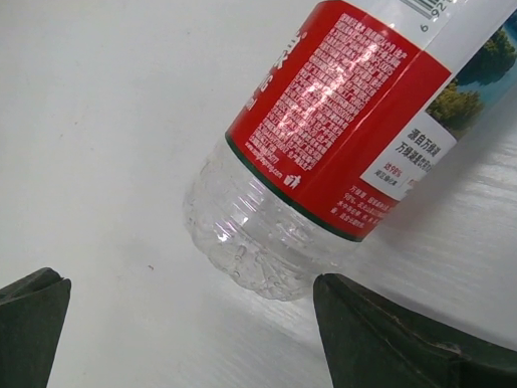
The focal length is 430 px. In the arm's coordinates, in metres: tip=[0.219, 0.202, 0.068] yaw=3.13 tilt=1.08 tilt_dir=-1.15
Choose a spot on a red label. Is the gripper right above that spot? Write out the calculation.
Red label: at (351, 81)
Where the gripper would land: (277, 272)
Gap right in the picture ≈ 0.056 m
Gap up in the picture ≈ 0.057 m
Picture right, in the arm's axes = (cos(yaw), sin(yaw)) = (cos(3.13), sin(3.13)) = (-1.000, 0.012)
Picture up, in the arm's axes = (-sin(yaw), cos(yaw)) = (-0.012, -1.000)
Move = gap right · picture right + gap up · picture up = 0.056 · (-1.000, 0.012) + 0.057 · (-0.012, -1.000) = (-0.057, -0.056) m
New position = tip + move = (0.219, 0.202) + (-0.057, -0.056) = (0.162, 0.146) m
Length of the move = √((-0.057)² + (-0.056)²) = 0.080 m
Lined up (within 0.02 m)? 0.080 ≥ 0.02, so no
